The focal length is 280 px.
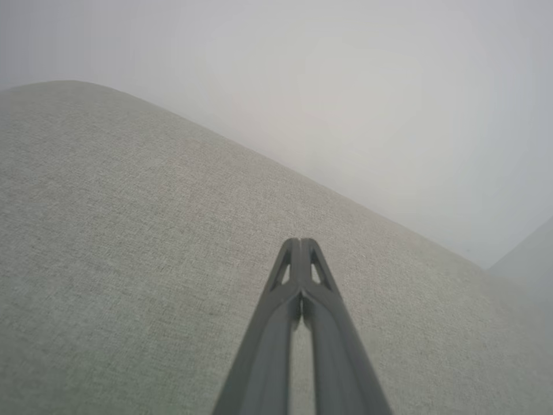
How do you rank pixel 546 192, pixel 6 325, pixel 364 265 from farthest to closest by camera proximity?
pixel 546 192
pixel 364 265
pixel 6 325

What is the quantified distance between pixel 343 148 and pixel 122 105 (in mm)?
417

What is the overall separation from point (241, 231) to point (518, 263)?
863 mm

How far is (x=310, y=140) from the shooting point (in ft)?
2.02

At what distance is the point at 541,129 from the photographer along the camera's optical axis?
0.53m

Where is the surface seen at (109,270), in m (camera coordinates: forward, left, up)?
(0.204, 0.113, -0.042)

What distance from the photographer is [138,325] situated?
186 mm

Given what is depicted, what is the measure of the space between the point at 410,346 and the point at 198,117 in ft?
1.84

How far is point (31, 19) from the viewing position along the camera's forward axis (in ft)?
1.69

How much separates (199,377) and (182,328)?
0.03 m

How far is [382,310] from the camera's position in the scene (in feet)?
0.90

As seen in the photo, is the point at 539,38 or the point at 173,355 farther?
the point at 539,38

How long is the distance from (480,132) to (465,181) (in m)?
0.12

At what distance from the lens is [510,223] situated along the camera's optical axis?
672mm

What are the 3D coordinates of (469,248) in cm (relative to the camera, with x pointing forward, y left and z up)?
(72.9, -52.7, -11.3)

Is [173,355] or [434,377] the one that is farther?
[434,377]

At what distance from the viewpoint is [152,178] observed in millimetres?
296

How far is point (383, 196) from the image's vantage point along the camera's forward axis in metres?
0.67

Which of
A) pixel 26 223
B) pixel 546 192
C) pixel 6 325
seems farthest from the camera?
pixel 546 192

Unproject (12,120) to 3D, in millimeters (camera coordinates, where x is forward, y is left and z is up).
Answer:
(295, 265, 87)

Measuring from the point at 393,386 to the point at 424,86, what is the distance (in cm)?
52.3

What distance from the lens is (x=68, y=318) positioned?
173 mm

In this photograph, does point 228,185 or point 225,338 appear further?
point 228,185
